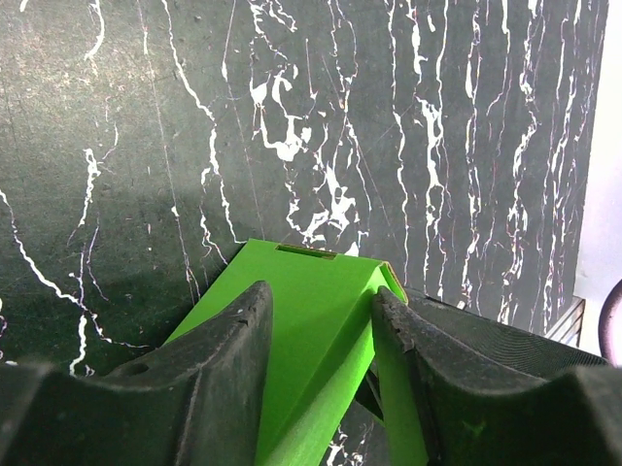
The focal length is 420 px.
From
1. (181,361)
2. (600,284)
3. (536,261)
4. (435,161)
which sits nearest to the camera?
(181,361)

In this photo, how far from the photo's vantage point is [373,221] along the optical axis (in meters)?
0.266

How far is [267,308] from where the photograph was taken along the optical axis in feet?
0.423

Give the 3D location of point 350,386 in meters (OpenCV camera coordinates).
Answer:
(0.014, 0.056, 0.151)

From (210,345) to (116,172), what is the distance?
0.328 ft

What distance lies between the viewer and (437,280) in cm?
33.5

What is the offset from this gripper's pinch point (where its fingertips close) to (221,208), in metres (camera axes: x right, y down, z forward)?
(-0.043, -0.030, 0.042)

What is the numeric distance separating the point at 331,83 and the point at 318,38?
2.3 cm

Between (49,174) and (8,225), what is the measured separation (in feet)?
0.068

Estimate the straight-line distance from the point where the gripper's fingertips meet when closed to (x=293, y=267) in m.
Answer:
0.025

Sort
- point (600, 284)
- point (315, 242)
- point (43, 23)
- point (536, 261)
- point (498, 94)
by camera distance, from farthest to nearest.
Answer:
point (600, 284), point (536, 261), point (498, 94), point (315, 242), point (43, 23)

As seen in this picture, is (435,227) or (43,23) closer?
(43,23)

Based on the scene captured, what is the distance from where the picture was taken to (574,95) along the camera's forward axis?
0.479 meters

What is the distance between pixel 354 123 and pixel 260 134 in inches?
2.55

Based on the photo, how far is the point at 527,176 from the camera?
425 millimetres

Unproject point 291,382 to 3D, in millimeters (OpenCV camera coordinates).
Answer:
(-6, 48, 134)

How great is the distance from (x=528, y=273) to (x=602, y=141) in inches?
9.79

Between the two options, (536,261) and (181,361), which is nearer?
(181,361)

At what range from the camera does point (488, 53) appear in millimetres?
328

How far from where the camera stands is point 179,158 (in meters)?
0.174

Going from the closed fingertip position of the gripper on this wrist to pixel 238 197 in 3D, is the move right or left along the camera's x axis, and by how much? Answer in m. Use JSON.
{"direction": "left", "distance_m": 0.036}

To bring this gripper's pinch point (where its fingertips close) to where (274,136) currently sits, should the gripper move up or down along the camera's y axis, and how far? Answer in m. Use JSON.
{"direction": "up", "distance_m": 0.066}

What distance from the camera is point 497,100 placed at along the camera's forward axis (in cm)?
35.1

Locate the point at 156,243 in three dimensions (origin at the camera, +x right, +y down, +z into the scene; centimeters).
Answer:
(-6.3, 0.4, 17.3)

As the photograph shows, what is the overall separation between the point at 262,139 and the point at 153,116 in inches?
2.06

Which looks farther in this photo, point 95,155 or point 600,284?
point 600,284

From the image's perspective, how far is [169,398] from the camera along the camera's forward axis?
0.171ft
